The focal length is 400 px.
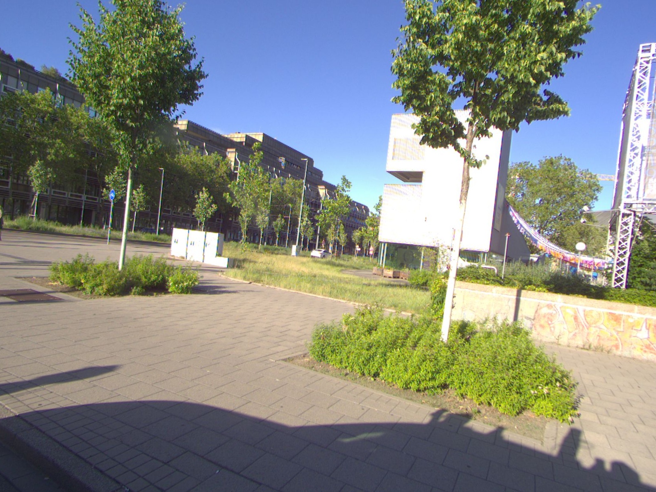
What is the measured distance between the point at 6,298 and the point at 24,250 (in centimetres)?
1058

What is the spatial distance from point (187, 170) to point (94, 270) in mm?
68608

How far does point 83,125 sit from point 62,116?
297 cm

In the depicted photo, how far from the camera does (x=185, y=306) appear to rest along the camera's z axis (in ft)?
24.5

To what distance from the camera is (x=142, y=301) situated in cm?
743

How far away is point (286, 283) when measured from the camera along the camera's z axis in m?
11.8

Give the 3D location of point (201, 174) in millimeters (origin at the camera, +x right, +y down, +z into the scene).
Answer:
(-24465, -13342, 80078)

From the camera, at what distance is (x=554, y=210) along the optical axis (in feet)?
225

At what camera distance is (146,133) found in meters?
9.11

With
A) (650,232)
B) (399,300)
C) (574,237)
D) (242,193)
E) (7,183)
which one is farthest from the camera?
(574,237)

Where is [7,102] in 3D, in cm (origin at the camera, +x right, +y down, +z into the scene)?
(-3730, -1605, 4882)

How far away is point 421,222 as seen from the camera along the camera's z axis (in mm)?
33946

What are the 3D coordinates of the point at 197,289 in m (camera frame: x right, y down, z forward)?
(-3.10, 1.00, 9.70)

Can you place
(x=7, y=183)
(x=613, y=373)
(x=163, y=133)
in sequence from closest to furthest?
(x=613, y=373)
(x=163, y=133)
(x=7, y=183)

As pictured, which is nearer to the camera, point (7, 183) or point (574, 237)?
point (7, 183)

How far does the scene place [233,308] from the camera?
7.70 meters

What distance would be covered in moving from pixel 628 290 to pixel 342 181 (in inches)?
1117

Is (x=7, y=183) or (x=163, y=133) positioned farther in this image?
(x=7, y=183)

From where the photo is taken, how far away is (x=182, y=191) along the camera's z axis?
69.2 metres

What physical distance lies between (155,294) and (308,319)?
3.40 meters

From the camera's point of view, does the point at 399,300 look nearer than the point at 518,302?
No

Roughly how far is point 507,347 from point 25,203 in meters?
75.9

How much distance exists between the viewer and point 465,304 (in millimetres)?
8635
